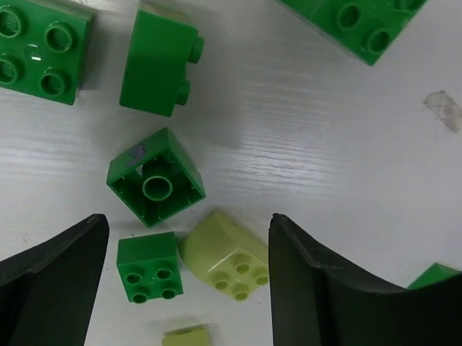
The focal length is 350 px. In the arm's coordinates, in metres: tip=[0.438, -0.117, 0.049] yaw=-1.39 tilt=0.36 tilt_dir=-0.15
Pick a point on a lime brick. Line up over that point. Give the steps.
Lime brick: pixel (220, 252)
Going straight down, the gripper lands at: (173, 208)
Offset right in the picture ≈ 0.025 m
Offset up in the picture ≈ -0.034 m
Picture right, in the arm's axes = (cos(yaw), sin(yaw)) = (cos(-1.39), sin(-1.39)) = (0.180, -0.984)
Picture up, in the arm's axes = (-sin(yaw), cos(yaw)) = (0.984, 0.180)
Move = offset right · picture right + offset up · picture up = 0.025 · (0.180, -0.984) + (-0.034) · (0.984, 0.180) = (-0.029, -0.031) m
New position = tip + move = (0.438, -0.117) + (-0.029, -0.031) = (0.409, -0.148) m
Distance to move = √((-0.029)² + (-0.031)²) = 0.042 m
Lined up before the move (within 0.02 m)? 0.042 ≥ 0.02, so no
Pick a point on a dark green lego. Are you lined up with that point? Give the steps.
Dark green lego: pixel (20, 37)
Going straight down, the gripper lands at: (173, 208)
Offset right in the picture ≈ -0.049 m
Offset up in the picture ≈ 0.074 m
Picture right, in the arm's axes = (cos(yaw), sin(yaw)) = (cos(-1.39), sin(-1.39)) = (0.180, -0.984)
Picture up, in the arm's axes = (-sin(yaw), cos(yaw)) = (0.984, 0.180)
Move = offset right · picture right + offset up · picture up = -0.049 · (0.180, -0.984) + 0.074 · (0.984, 0.180) = (0.064, 0.062) m
New position = tip + move = (0.438, -0.117) + (0.064, 0.062) = (0.502, -0.055) m
Distance to move = √(0.064² + 0.062²) = 0.089 m
Lined up (within 0.02 m)? 0.089 ≥ 0.02, so no
